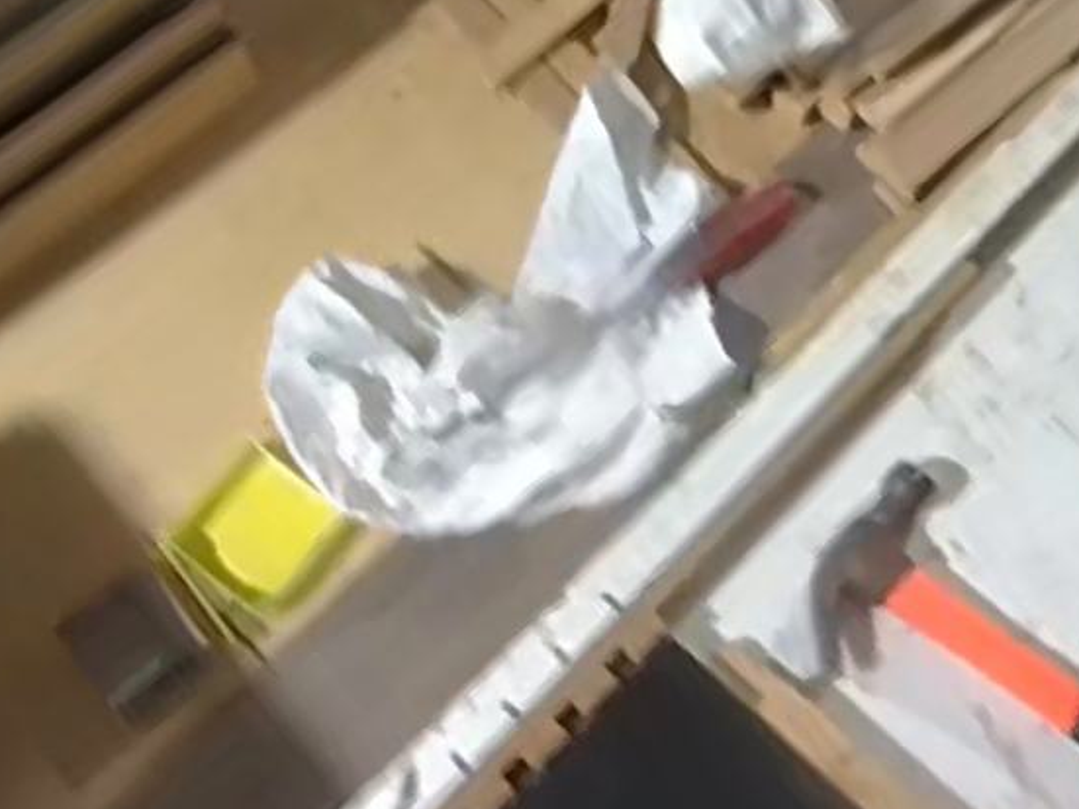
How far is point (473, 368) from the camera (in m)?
0.658
